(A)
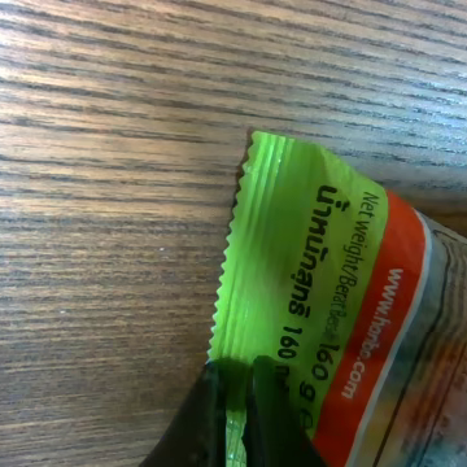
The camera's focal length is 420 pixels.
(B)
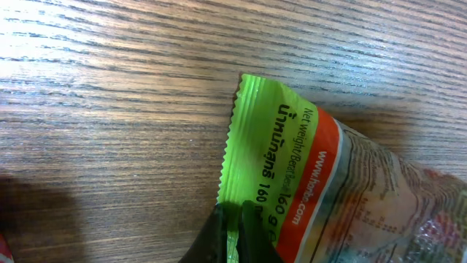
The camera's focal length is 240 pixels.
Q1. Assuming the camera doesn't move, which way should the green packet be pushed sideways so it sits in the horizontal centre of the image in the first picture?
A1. left

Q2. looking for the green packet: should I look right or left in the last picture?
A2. right

